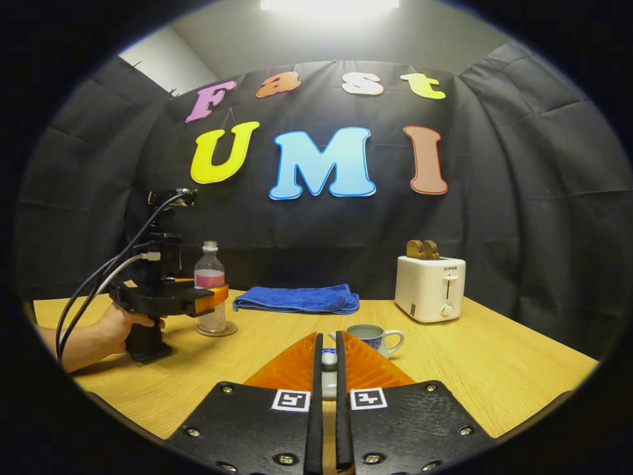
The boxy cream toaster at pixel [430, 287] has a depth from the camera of 39.8 cm.
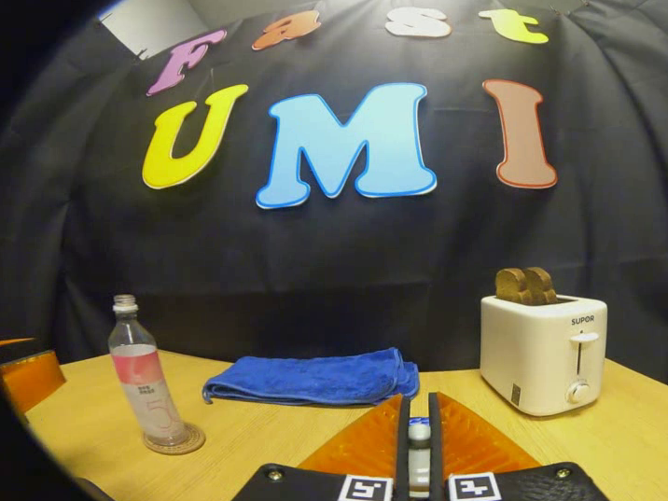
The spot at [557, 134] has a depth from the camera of 49.5 cm.
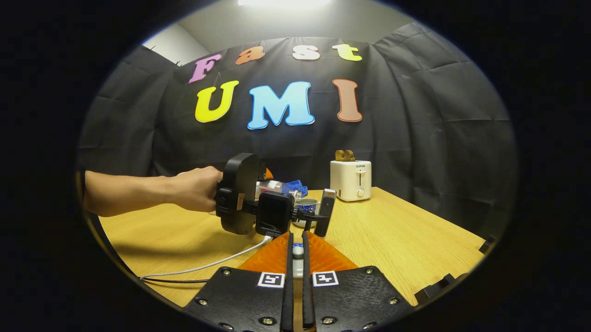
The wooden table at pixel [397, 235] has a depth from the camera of 23.5 cm.
